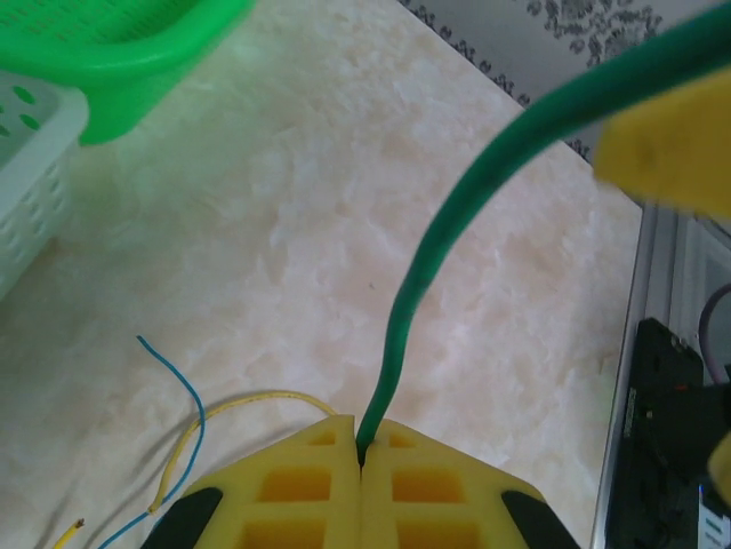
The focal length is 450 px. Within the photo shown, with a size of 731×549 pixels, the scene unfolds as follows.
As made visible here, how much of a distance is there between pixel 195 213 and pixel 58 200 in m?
0.07

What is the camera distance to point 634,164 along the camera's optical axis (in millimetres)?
95

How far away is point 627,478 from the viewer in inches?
12.17

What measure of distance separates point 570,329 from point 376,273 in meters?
0.17

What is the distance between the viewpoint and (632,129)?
91mm

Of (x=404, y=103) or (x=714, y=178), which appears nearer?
(x=714, y=178)

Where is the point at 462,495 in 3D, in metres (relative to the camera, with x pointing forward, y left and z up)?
(0.067, -0.016, -0.032)

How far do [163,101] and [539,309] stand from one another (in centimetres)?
30.4

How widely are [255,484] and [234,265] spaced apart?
0.670 ft

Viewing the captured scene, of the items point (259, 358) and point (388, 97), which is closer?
point (259, 358)

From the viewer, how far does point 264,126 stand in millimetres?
307

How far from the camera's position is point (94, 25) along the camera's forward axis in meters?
0.28

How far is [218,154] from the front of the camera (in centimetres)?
28.3

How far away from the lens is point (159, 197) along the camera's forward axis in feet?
0.84

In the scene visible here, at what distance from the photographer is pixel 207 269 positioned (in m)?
0.25

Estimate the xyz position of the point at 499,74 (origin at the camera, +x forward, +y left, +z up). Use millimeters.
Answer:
(516, -164, 235)

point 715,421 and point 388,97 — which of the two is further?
point 388,97

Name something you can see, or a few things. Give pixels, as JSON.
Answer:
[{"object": "green cable", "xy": [425, 269]}]
